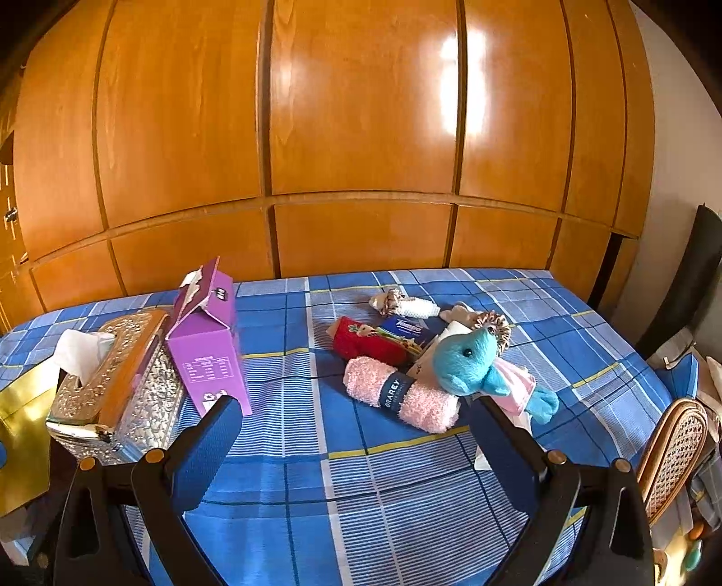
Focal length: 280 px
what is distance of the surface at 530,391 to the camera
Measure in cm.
around 22.8 centimeters
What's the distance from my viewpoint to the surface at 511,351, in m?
around 0.373 meters
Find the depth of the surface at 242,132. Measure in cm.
around 38.9 centimeters
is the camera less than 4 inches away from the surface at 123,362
no
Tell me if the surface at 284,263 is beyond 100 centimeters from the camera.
no
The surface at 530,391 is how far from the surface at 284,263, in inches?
around 19.2 inches
